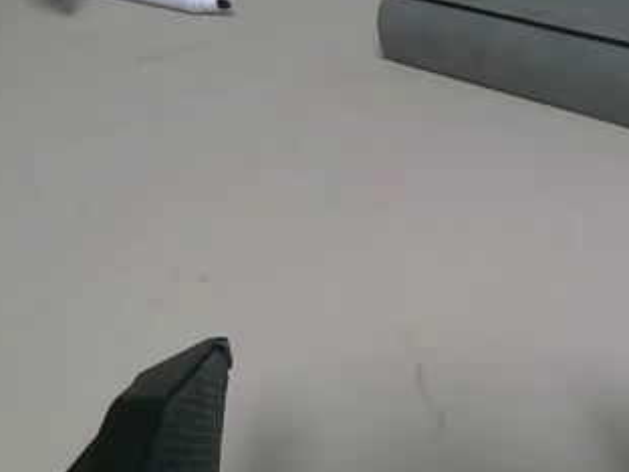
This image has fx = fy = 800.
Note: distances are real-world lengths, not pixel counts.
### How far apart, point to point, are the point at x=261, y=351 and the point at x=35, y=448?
0.059 metres

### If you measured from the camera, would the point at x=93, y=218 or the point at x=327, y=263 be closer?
the point at x=327, y=263

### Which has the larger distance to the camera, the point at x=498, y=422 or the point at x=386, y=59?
the point at x=386, y=59

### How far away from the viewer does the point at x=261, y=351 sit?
0.208 metres

